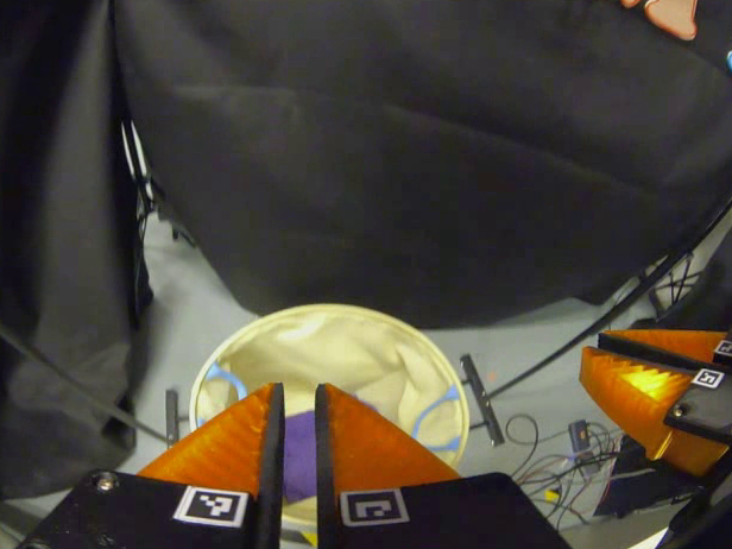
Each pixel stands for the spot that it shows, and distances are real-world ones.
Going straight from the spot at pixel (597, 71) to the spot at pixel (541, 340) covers 0.59m.
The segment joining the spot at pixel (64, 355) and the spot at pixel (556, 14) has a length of 0.88m.
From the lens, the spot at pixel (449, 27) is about 0.34m away.
